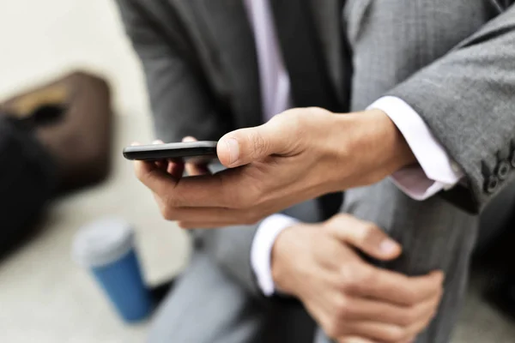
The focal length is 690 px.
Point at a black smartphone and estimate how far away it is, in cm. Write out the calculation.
Location: (173, 151)
Endpoints: (124, 153), (215, 150)
Size in the image = sqrt((215 - 124)^2 + (153 - 150)^2) = 91 px
True size ≈ 5.8 cm
Depth = focal length * true size / size in the image = 690 * 5.8 / 91 = 44.0 cm
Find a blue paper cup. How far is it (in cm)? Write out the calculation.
Location: (114, 266)
Endpoints: (93, 223), (142, 319)
Size in the image = sqrt((142 - 93)^2 + (319 - 223)^2) = 108 px
True size ≈ 14.6 cm
Depth = focal length * true size / size in the image = 690 * 14.6 / 108 = 93.3 cm
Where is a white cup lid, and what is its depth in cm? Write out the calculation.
Location: (102, 242)
Endpoints: (72, 255), (133, 230)
Size in the image = sqrt((133 - 72)^2 + (255 - 230)^2) = 66 px
True size ≈ 8.8 cm
Depth = focal length * true size / size in the image = 690 * 8.8 / 66 = 92.0 cm
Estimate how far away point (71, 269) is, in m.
1.120
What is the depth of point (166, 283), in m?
1.049
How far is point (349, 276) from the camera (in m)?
0.642
